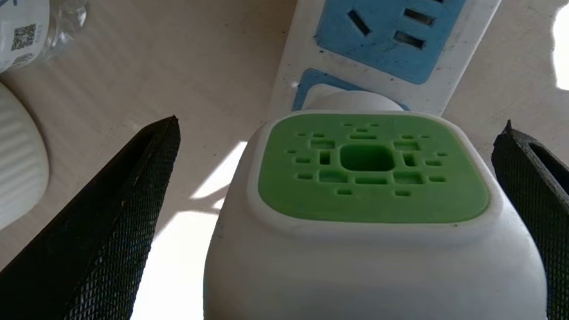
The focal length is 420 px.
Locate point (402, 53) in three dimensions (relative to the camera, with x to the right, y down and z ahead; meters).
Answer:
(0.036, -0.033, 0.126)

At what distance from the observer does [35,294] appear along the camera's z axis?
0.067m

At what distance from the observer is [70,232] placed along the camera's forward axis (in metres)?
0.079

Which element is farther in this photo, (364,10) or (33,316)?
(364,10)

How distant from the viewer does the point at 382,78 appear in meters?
0.132

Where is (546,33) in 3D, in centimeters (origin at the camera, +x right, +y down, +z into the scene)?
(8.4, -4.1, 12.9)

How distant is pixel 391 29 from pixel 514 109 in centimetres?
5.7

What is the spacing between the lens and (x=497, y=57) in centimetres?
13.8

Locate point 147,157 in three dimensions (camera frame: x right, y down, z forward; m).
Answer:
(-0.032, -0.001, 0.101)

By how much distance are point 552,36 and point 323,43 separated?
0.074 metres

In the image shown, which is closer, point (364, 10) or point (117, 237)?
point (117, 237)

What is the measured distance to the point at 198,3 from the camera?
0.578 feet

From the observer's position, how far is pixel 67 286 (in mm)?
68

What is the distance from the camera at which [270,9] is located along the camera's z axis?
0.169 m

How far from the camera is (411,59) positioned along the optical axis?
127mm

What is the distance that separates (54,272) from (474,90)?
0.137m

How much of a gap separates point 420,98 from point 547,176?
0.162 ft

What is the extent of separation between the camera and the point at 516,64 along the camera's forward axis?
0.450 ft

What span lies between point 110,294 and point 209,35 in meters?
0.130
